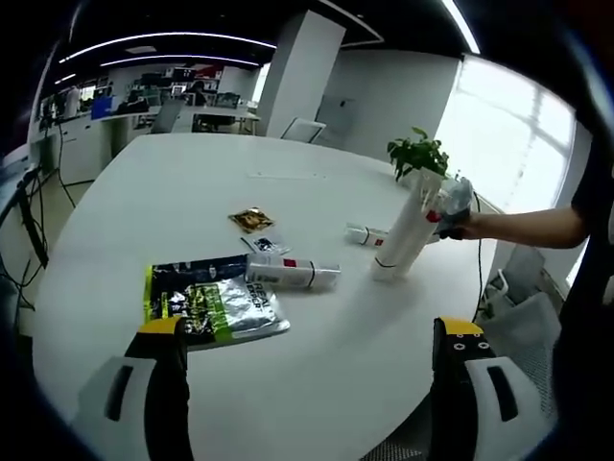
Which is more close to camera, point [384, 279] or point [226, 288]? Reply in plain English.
From the camera's viewpoint, the closer of point [384, 279] and point [226, 288] is point [226, 288].

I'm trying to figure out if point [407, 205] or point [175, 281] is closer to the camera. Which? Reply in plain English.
Weighing point [407, 205] against point [175, 281] for camera distance, the nearer is point [175, 281].

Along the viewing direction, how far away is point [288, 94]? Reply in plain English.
The depth of point [288, 94] is 236.3 centimetres.

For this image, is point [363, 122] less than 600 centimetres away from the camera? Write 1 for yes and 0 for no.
1

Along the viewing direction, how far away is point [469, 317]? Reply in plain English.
Point [469, 317] lies at roughly 28.5 centimetres from the camera.

